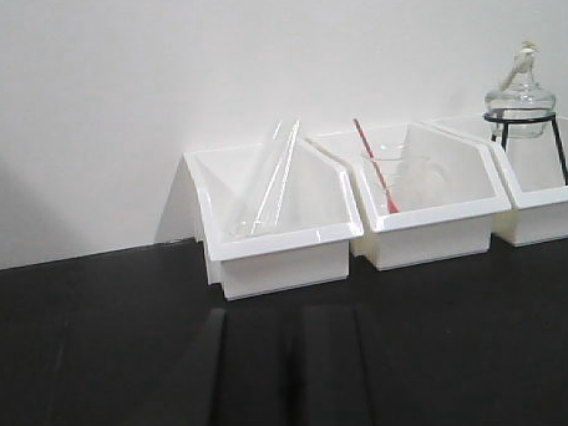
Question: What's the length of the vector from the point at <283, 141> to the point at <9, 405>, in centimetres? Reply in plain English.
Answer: The distance separating the point at <283, 141> and the point at <9, 405> is roughly 43.9 centimeters.

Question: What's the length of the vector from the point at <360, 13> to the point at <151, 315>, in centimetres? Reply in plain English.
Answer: The distance separating the point at <360, 13> and the point at <151, 315> is roughly 45.4 centimeters.

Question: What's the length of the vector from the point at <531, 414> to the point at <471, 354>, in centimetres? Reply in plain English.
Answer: The distance separating the point at <531, 414> and the point at <471, 354> is roughly 7.6 centimeters.

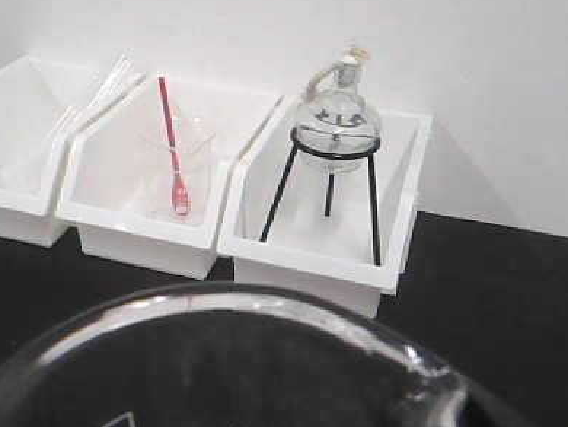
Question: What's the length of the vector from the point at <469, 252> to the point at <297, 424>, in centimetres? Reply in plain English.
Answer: The distance separating the point at <469, 252> and the point at <297, 424> is roughly 65.5 centimeters.

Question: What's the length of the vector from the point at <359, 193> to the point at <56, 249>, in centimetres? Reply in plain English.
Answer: The distance separating the point at <359, 193> and the point at <56, 249> is roughly 31.6 centimeters.

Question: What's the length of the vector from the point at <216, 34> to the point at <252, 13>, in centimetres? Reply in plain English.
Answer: The distance separating the point at <216, 34> and the point at <252, 13> is roughly 4.7 centimeters.

